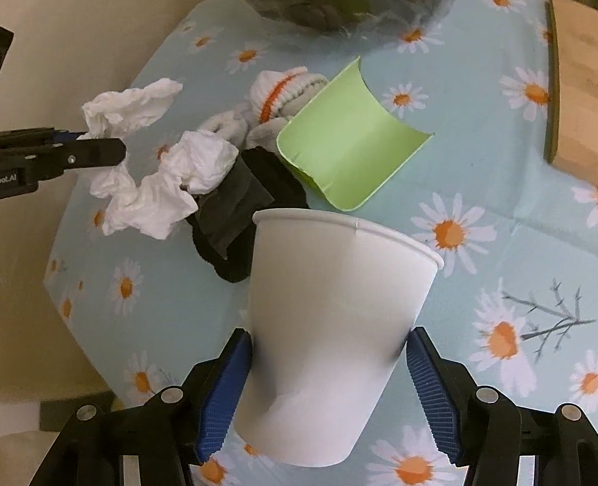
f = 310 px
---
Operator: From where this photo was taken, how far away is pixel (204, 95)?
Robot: Approximately 324 mm
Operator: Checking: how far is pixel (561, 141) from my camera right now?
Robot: Approximately 146 mm
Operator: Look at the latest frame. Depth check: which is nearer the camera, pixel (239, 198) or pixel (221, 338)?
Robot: Pixel (239, 198)
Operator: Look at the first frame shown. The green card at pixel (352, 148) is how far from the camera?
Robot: Approximately 201 mm
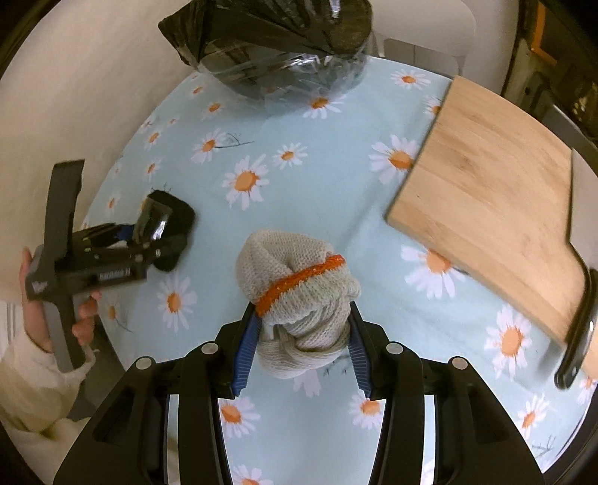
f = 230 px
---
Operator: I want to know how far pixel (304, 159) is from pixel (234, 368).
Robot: Approximately 204 mm
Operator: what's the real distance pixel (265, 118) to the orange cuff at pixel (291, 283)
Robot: Approximately 251 mm
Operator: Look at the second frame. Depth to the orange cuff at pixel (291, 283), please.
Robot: Approximately 95 mm
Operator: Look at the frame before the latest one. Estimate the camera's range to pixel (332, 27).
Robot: Approximately 228 mm
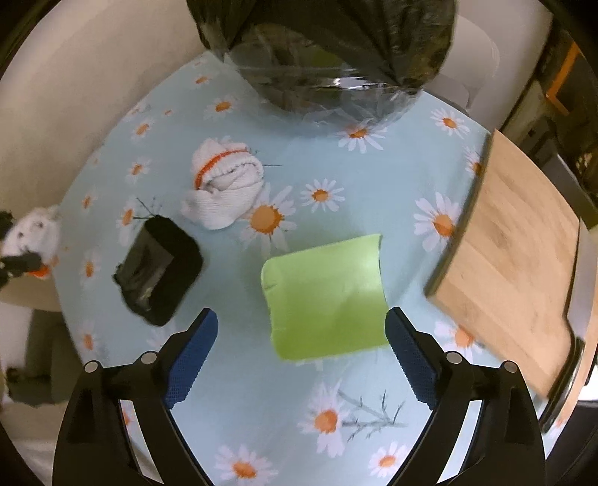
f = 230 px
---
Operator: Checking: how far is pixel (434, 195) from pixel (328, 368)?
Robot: Approximately 178 mm
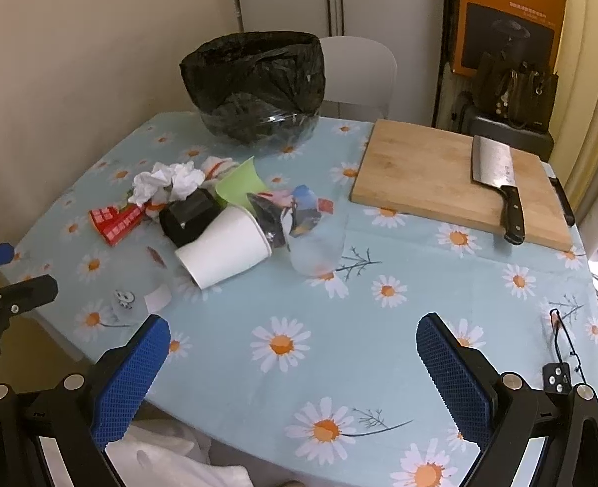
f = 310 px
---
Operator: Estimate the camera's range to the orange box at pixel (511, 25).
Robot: Approximately 674 mm
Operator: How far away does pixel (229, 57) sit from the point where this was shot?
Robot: Approximately 535 mm
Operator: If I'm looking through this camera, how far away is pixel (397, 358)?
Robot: Approximately 273 mm
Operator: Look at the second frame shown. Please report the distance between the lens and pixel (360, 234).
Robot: Approximately 184 mm
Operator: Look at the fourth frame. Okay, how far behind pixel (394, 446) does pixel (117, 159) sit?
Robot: Approximately 365 mm
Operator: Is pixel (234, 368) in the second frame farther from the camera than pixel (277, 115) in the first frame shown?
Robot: Nope
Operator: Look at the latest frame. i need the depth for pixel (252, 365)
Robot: Approximately 280 mm
